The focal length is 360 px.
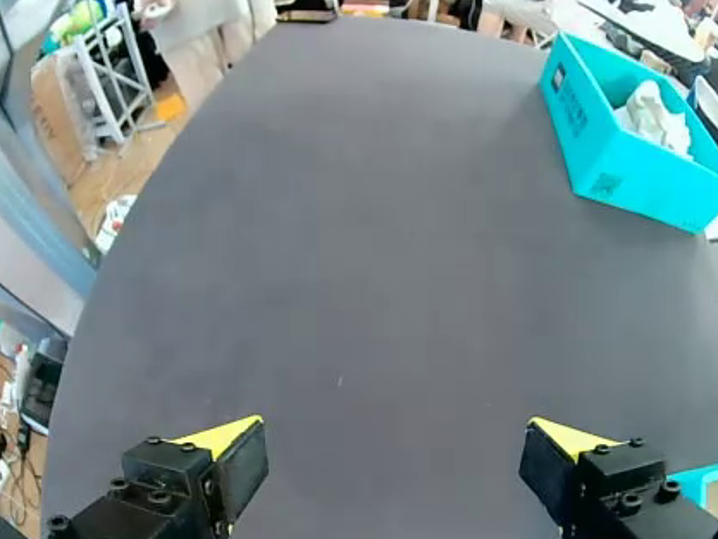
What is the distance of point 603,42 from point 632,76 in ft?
13.120

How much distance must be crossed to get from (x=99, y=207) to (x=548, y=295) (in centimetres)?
191.5

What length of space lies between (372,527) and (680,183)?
615 mm

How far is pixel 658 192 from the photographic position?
40.8cm

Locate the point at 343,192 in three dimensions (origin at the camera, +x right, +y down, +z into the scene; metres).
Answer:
(-0.021, -0.100, 0.459)

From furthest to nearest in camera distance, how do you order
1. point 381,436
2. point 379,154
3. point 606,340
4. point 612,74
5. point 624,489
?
point 612,74 → point 379,154 → point 606,340 → point 381,436 → point 624,489

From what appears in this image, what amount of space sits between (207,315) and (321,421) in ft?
0.550

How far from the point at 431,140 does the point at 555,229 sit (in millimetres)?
225

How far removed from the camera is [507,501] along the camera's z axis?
0.271 meters

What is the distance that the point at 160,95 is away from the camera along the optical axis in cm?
195.0

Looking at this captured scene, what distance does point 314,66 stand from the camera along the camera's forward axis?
0.639 m

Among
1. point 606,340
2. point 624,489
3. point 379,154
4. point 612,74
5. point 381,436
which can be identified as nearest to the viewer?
point 624,489

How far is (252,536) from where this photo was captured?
25.8cm

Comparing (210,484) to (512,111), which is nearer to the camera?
(210,484)

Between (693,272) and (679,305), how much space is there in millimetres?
96

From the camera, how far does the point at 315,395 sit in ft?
1.083

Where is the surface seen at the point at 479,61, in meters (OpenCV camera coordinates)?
(0.253, -0.469, 0.679)

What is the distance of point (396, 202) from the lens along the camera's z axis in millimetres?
451

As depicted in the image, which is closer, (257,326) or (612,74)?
(257,326)

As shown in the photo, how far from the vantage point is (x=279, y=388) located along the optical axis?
333mm

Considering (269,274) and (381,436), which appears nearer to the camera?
(381,436)

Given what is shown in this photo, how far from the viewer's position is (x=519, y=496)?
273 mm

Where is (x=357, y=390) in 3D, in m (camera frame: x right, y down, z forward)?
(-0.003, 0.115, 0.333)
